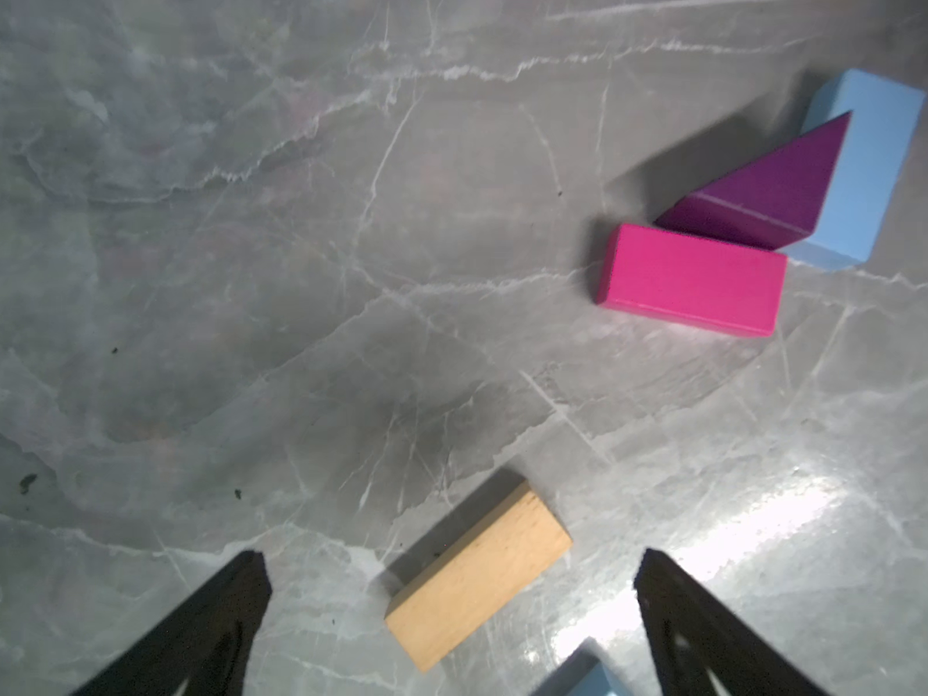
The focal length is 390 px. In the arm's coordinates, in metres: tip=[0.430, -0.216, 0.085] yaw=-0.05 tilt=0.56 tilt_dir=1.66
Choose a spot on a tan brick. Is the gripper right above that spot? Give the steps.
Tan brick: at (479, 578)
Going straight down, the gripper lands at: (475, 491)
Error right in the image ≈ 0.002 m
Error up in the image ≈ -0.027 m
Image right, in the arm's axes = (cos(yaw), sin(yaw)) = (cos(-0.05), sin(-0.05)) = (0.999, -0.050)
Image up, in the arm's axes = (-sin(yaw), cos(yaw)) = (0.050, 0.999)
Move = error right · image right + error up · image up = 0.002 · (0.999, -0.050) + (-0.027) · (0.050, 0.999) = (0.001, -0.027) m
New position = tip + move = (0.430, -0.216) + (0.001, -0.027) = (0.431, -0.243) m
Length of the move = √(0.001² + (-0.027)²) = 0.027 m
Lined up (within 0.02 m)? 0.027 ≥ 0.02, so no
